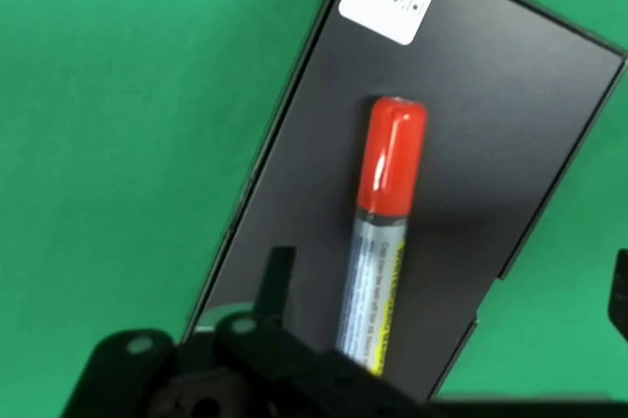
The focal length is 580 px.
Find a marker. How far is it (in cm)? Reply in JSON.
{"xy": [394, 130], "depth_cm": 18.5}
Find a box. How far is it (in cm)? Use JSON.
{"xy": [429, 37], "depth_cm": 19.1}
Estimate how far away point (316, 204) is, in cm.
20.7
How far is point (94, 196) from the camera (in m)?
0.277
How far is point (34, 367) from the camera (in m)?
0.305
